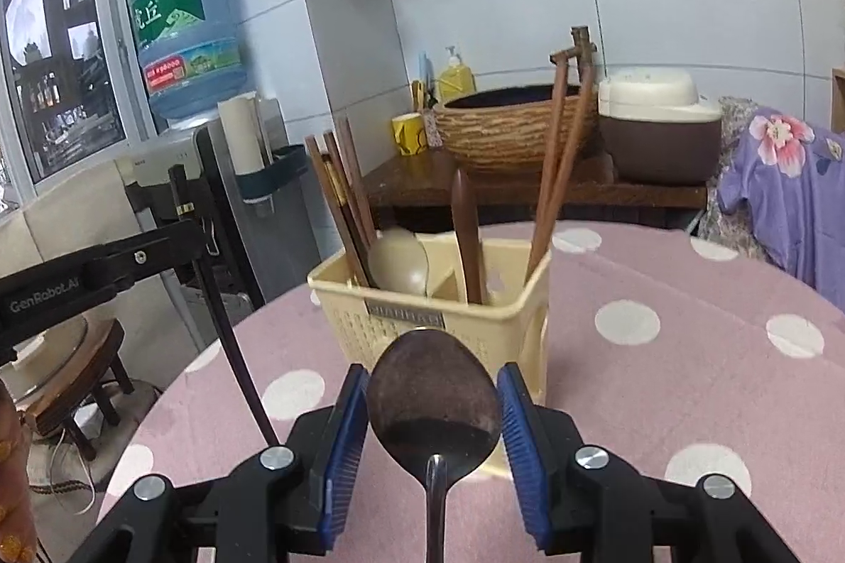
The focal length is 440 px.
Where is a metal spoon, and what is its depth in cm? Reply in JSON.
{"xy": [396, 256], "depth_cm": 31.5}
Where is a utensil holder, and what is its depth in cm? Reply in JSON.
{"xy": [506, 330], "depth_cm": 21.3}
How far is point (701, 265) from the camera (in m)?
0.459
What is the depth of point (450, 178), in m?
0.938
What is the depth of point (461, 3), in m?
1.091
